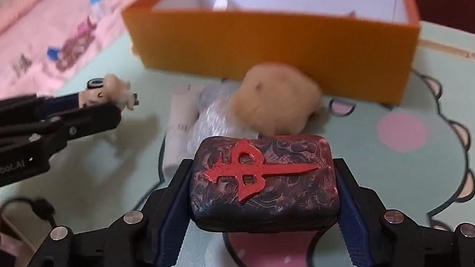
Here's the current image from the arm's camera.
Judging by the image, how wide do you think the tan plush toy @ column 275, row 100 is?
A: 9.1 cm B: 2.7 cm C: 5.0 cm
C

